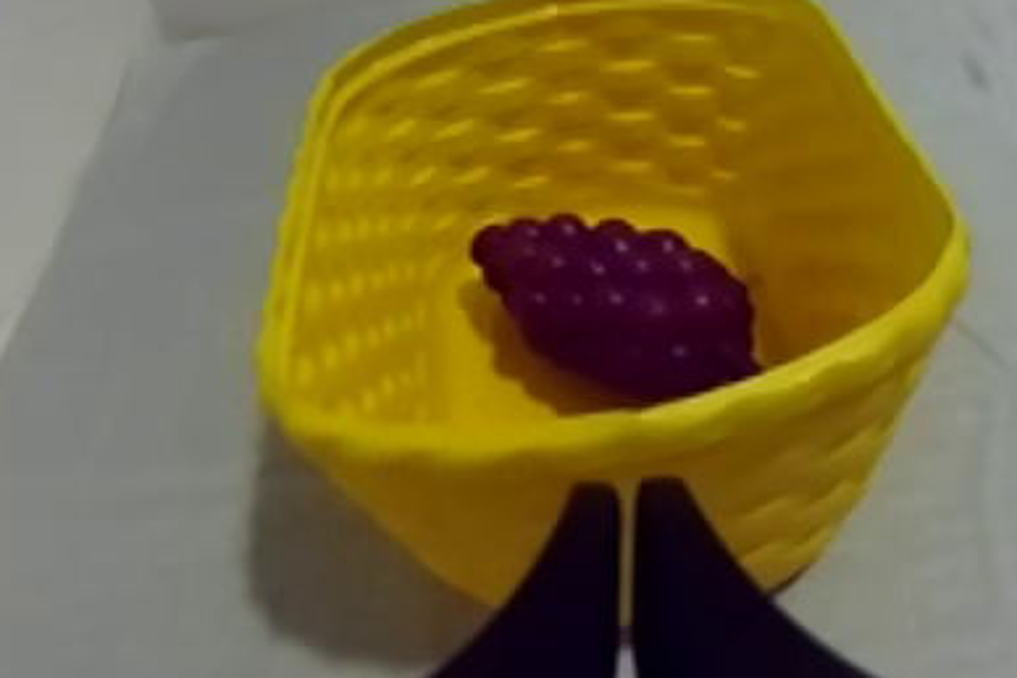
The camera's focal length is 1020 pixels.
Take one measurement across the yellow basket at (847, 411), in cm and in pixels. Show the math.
Real size ~ 19.0 cm
Opposite edges: (264, 309), (967, 264)
Size in the image = sqrt((967 - 264)**2 + (309 - 264)**2) = 704 px
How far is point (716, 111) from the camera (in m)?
0.421
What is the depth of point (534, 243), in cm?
37.9
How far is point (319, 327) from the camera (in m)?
0.308
